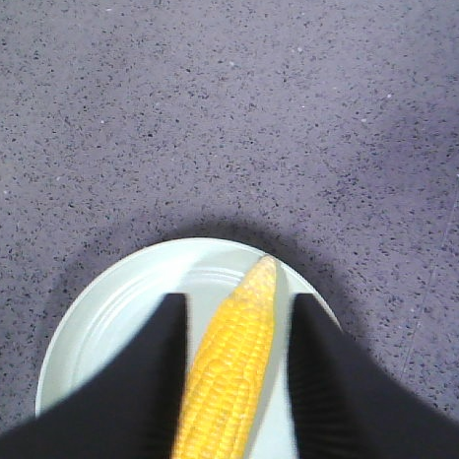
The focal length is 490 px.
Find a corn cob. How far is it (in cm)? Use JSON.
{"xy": [233, 364], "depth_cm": 28.1}
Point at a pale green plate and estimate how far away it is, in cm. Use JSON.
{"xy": [114, 322], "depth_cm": 32.6}
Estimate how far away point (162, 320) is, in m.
0.10
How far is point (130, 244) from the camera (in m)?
0.35
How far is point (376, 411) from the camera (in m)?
0.07
